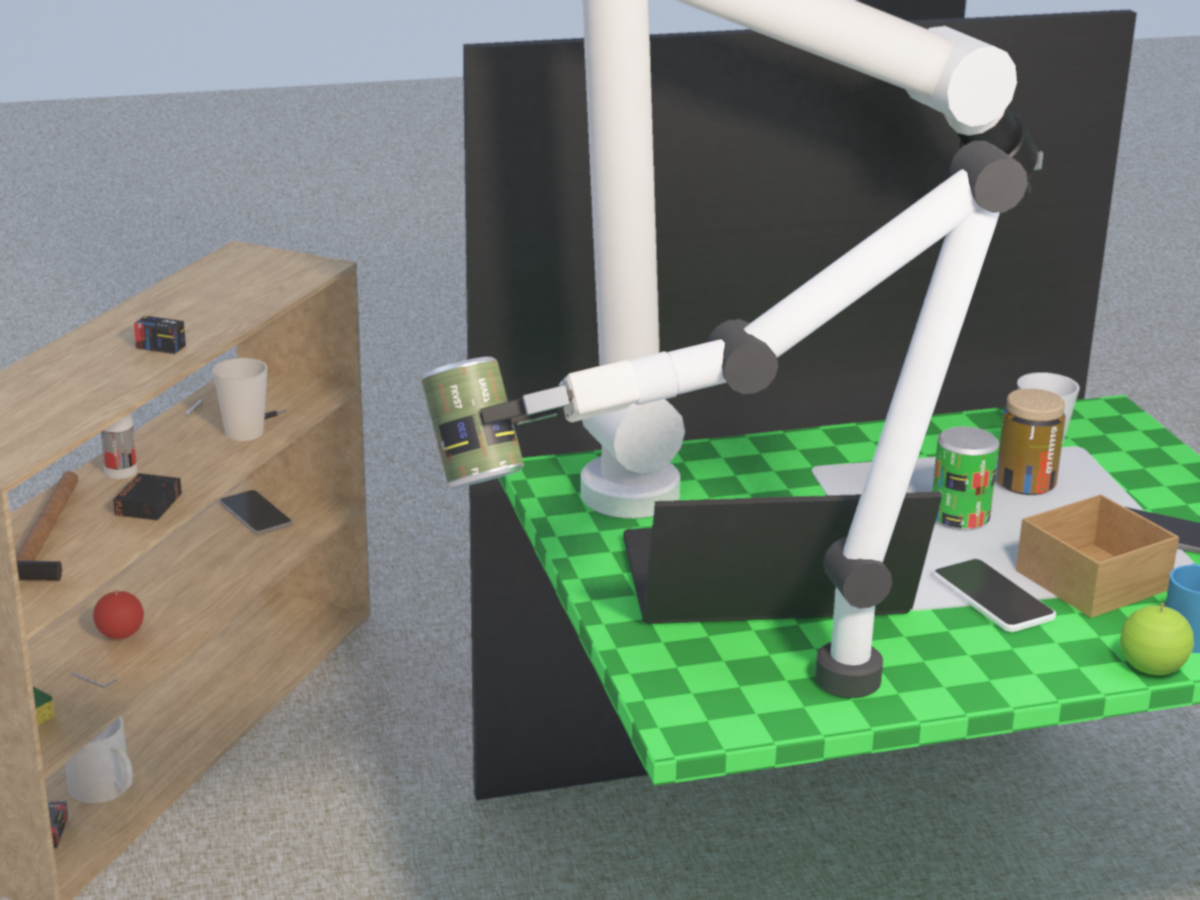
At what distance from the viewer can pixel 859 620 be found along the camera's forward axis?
2.041 m

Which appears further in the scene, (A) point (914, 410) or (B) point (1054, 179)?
(B) point (1054, 179)

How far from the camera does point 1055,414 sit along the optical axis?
8.032ft

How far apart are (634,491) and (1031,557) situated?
0.483 metres

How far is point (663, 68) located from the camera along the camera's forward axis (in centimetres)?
252.7

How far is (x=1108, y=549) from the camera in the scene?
2354 mm

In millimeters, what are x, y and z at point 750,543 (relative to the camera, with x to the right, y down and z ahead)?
(162, 100, 2110)

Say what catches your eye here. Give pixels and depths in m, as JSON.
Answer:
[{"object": "jar", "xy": [1031, 441], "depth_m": 2.456}, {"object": "laptop", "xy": [764, 557], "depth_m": 2.129}]

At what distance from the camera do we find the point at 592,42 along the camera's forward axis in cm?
218.8

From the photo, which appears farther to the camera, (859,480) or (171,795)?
(171,795)

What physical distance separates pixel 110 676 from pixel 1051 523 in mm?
1356

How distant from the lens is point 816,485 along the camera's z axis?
8.255ft

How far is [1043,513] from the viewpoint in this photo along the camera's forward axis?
230.1 cm

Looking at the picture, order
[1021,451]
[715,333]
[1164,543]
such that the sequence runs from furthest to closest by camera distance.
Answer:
[1021,451] > [1164,543] > [715,333]

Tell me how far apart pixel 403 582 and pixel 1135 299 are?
2214 mm

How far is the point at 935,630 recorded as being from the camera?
86.52 inches

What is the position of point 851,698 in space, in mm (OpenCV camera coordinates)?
(265, 262, 2069)

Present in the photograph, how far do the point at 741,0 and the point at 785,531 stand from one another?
597 mm
